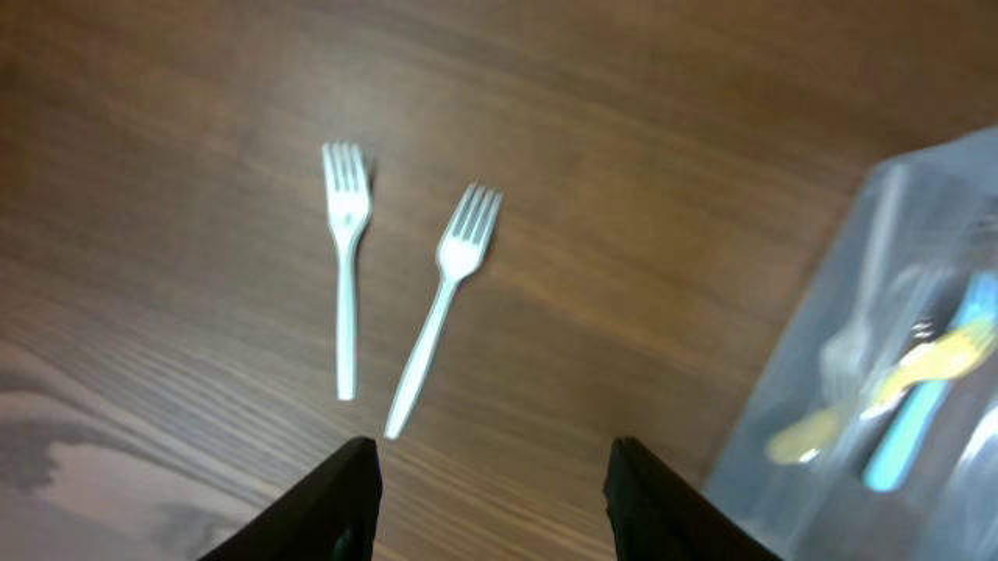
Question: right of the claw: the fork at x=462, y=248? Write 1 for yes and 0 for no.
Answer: 0

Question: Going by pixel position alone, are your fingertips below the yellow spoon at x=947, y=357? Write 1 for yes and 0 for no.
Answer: 1

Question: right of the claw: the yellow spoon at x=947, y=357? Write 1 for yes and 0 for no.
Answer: 1

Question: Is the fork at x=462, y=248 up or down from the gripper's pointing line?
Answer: down

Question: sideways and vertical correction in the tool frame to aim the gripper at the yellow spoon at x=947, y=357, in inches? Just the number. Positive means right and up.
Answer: [11.6, -4.6]

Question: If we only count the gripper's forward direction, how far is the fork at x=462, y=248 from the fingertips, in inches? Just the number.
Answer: 8.9

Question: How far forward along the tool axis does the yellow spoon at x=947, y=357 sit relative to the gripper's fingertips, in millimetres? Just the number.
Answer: 205

